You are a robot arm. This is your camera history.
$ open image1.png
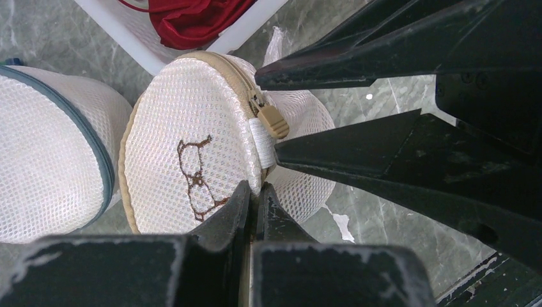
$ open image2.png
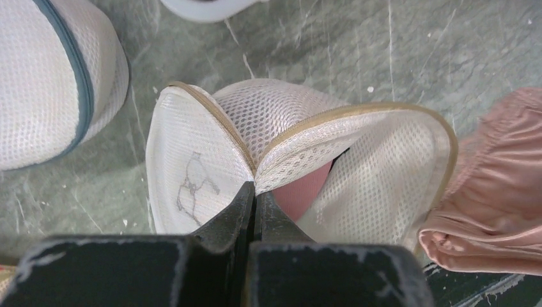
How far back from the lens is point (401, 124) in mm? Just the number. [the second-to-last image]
119
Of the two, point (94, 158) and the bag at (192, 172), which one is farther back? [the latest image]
point (94, 158)
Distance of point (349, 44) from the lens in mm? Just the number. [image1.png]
94
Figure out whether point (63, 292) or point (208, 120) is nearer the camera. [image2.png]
point (63, 292)
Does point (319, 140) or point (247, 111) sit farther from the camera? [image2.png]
point (247, 111)
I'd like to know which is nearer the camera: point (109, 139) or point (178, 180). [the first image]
point (178, 180)
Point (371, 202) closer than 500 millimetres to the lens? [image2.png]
yes
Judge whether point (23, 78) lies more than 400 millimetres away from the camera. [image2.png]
no
